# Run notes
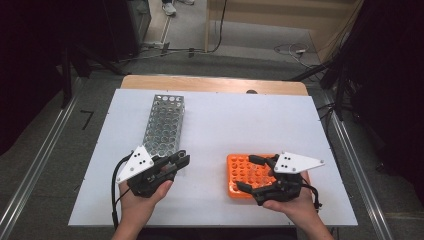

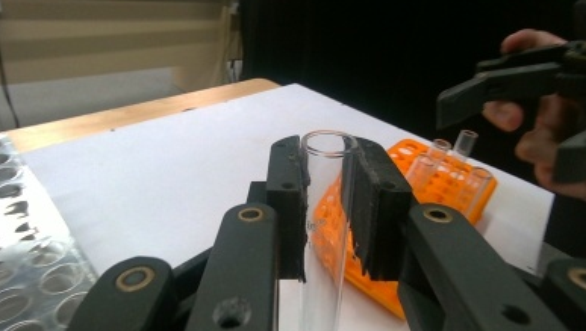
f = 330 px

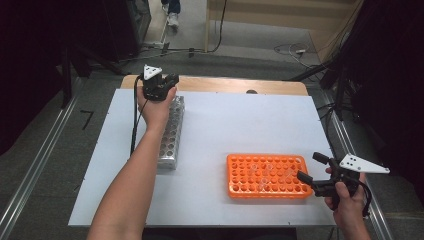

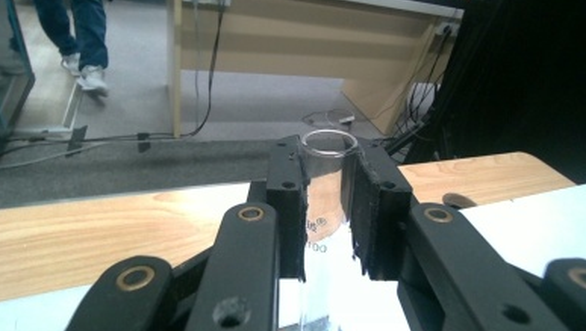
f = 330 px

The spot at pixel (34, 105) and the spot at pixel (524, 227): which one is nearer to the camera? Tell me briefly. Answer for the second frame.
The spot at pixel (524, 227) is closest.

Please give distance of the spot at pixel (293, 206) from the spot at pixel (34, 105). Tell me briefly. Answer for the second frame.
About 1.712 m.

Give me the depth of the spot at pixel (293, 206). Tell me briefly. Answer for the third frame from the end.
It's roughly 0.081 m from the lens.

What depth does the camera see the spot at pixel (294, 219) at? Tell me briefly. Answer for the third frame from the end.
Somewhere near 0.082 m.

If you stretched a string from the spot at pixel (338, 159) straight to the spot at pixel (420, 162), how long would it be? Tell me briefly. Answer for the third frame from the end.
Looks like 0.202 m.

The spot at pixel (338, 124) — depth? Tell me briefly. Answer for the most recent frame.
Around 1.918 m.

